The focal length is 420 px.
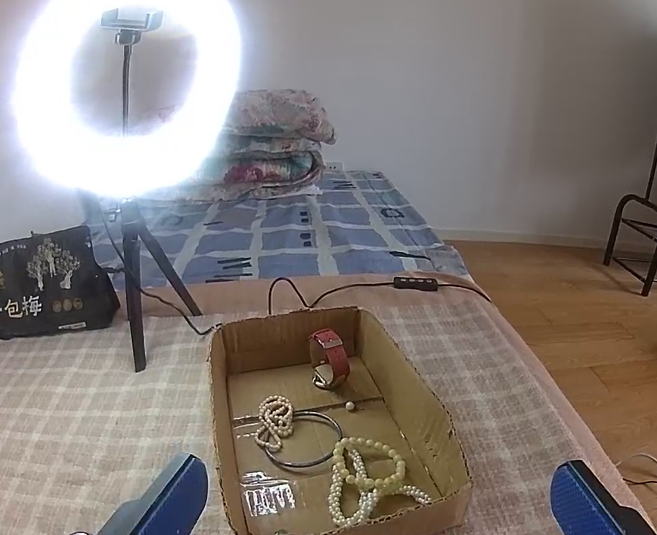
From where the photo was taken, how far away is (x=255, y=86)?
1.51m

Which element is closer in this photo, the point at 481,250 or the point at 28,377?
the point at 28,377

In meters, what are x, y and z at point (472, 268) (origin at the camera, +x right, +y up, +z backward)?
(0.550, 0.005, -1.535)

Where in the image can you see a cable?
(361, 285)

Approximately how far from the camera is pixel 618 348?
3.370ft

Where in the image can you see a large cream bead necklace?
[363,478]

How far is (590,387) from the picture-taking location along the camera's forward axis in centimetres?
87.4

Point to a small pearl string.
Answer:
(276, 419)

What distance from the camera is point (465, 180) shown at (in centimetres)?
171.4

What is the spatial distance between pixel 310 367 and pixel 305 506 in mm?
181

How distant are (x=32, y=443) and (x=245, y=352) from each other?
266mm

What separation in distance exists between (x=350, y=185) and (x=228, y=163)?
1.414 feet

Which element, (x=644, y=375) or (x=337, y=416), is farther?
(x=644, y=375)

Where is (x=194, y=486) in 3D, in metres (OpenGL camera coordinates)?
(-0.038, -0.057, -0.097)

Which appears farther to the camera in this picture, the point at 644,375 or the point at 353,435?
the point at 644,375

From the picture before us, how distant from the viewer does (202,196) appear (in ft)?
3.90

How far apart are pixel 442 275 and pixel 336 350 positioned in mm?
352

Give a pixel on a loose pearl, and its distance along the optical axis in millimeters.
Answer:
[351, 405], 383 millimeters

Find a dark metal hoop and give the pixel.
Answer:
(305, 441)

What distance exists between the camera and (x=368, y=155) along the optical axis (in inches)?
65.15

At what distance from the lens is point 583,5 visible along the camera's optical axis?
135.8 centimetres

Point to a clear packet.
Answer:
[268,498]

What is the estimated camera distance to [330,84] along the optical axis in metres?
1.53
